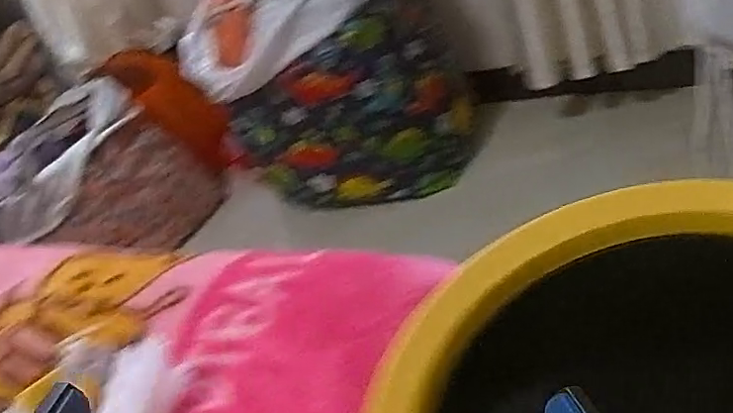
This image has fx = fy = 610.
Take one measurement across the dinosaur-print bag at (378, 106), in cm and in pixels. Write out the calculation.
Real size: about 49.7 cm
Edges: (289, 199), (443, 39)
Apparent size = sqrt((443 - 289)^2 + (199 - 39)^2) = 222 px
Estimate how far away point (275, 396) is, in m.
0.31
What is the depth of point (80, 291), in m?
0.46
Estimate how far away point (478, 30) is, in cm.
137.3
